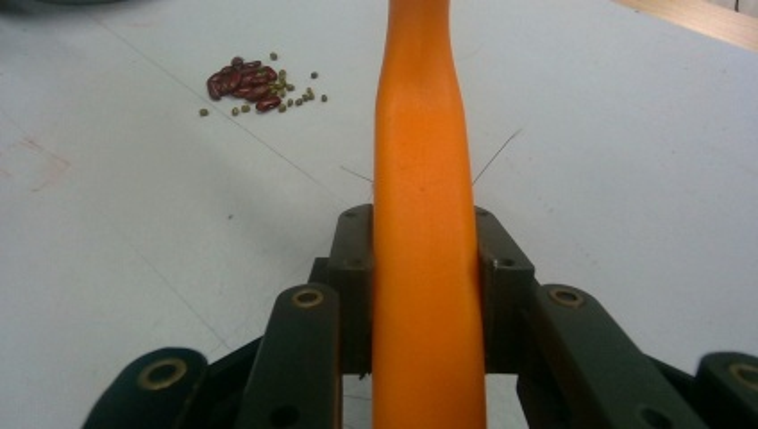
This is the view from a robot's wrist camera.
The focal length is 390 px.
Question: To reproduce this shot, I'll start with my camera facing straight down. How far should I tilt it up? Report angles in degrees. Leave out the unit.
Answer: 32

